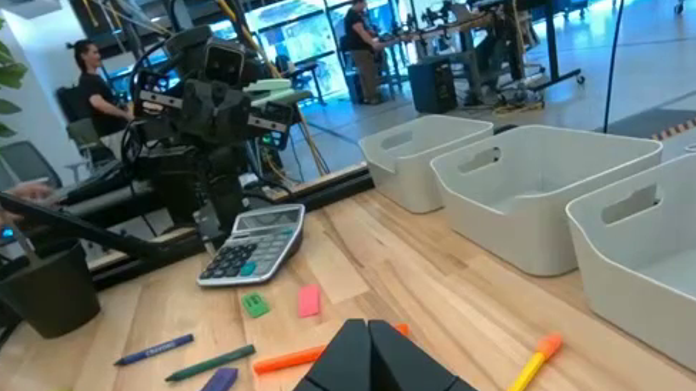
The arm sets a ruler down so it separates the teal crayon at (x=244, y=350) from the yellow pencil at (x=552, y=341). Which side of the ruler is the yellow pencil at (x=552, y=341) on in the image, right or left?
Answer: right
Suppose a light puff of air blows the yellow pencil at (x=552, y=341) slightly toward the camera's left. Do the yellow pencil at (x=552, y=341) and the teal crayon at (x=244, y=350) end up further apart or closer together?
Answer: closer together
